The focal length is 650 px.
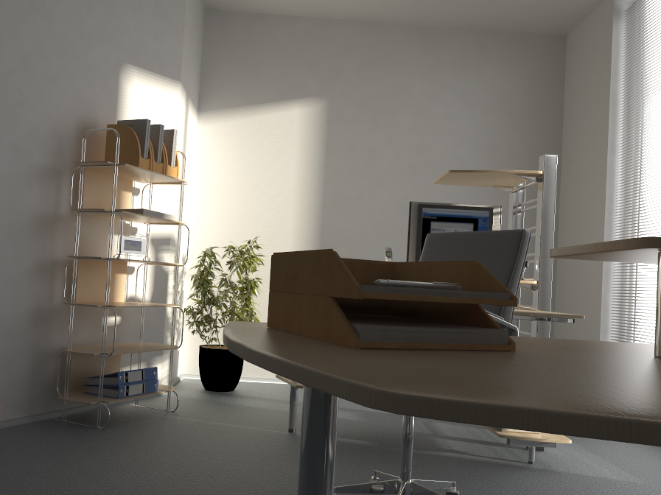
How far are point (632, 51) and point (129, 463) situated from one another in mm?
4127

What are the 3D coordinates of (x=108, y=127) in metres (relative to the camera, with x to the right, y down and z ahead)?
(-1.25, -0.67, 3.67)

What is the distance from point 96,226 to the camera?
379 cm

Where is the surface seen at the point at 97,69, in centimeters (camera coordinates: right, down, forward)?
(-135, -103, 378)

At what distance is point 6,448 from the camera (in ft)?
9.35

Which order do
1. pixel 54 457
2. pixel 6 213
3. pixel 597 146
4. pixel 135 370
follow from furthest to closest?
pixel 597 146 → pixel 135 370 → pixel 6 213 → pixel 54 457

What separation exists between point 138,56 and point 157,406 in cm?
218

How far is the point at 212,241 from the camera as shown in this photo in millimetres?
5243

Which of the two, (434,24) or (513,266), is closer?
(513,266)

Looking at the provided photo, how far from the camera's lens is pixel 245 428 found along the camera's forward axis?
11.6 ft

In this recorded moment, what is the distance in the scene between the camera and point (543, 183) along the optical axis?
3.50 metres

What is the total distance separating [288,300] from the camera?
0.94m

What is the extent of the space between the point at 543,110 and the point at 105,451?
4289 mm

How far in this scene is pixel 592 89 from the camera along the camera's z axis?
4.95m

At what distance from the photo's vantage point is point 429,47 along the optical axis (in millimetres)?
5431

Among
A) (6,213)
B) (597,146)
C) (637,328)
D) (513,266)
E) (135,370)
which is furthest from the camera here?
(597,146)

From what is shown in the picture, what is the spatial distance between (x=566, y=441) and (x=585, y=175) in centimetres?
251

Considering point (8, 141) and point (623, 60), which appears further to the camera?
point (623, 60)

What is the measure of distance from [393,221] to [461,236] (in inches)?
108

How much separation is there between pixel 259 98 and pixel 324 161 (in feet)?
2.43

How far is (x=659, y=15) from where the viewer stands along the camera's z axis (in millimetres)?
4256

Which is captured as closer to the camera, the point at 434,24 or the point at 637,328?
the point at 637,328

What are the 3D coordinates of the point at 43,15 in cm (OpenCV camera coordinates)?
(-150, -121, 342)
